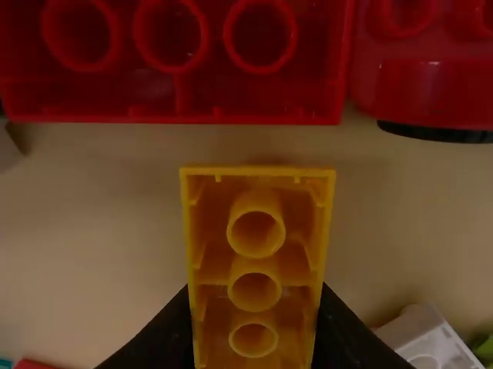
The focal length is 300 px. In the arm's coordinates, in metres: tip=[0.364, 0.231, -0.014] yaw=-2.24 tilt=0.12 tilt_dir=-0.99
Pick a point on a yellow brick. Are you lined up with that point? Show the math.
Yellow brick: at (300, 269)
Going straight down, the gripper lands at: (254, 296)
Offset right in the picture ≈ 0.009 m
Offset up in the picture ≈ 0.020 m
Picture right, in the arm's axes = (cos(yaw), sin(yaw)) = (cos(-2.24), sin(-2.24)) = (-0.620, -0.784)
Picture up, in the arm's axes = (-sin(yaw), cos(yaw)) = (0.784, -0.620)
Move = offset right × picture right + offset up × picture up = 0.009 × (-0.620, -0.784) + 0.020 × (0.784, -0.620) = (0.010, -0.019) m
Target = tip + move = (0.364, 0.231) + (0.010, -0.019) = (0.374, 0.212) m
Length of the move = √(0.010² + (-0.019)²) = 0.021 m
Lined up (within 0.02 m)? 0.021 ≥ 0.02, so no
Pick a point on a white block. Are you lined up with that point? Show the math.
White block: at (432, 343)
Going straight down, the gripper lands at: (254, 296)
Offset right in the picture ≈ 0.057 m
Offset up in the picture ≈ -0.016 m
Picture right, in the arm's axes = (cos(yaw), sin(yaw)) = (cos(-2.24), sin(-2.24)) = (-0.620, -0.784)
Picture up, in the arm's axes = (-sin(yaw), cos(yaw)) = (0.784, -0.620)
Move = offset right × picture right + offset up × picture up = 0.057 × (-0.620, -0.784) + (-0.016) × (0.784, -0.620) = (-0.048, -0.035) m
Target = tip + move = (0.364, 0.231) + (-0.048, -0.035) = (0.316, 0.196) m
Length of the move = √((-0.048)² + (-0.035)²) = 0.059 m
Lined up (within 0.02 m)? 0.059 ≥ 0.02, so no
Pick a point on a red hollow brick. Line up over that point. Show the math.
Red hollow brick: at (177, 85)
Going straight down, the gripper lands at: (254, 296)
Offset right in the picture ≈ -0.016 m
Offset up in the picture ≈ 0.064 m
Picture right, in the arm's axes = (cos(yaw), sin(yaw)) = (cos(-2.24), sin(-2.24)) = (-0.620, -0.784)
Picture up, in the arm's axes = (-sin(yaw), cos(yaw)) = (0.784, -0.620)
Move = offset right × picture right + offset up × picture up = -0.016 × (-0.620, -0.784) + 0.064 × (0.784, -0.620) = (0.060, -0.027) m
Target = tip + move = (0.364, 0.231) + (0.060, -0.027) = (0.424, 0.204) m
Length of the move = √(0.060² + (-0.027)²) = 0.066 m
Lined up before the move (within 0.02 m)? 0.066 ≥ 0.02, so no
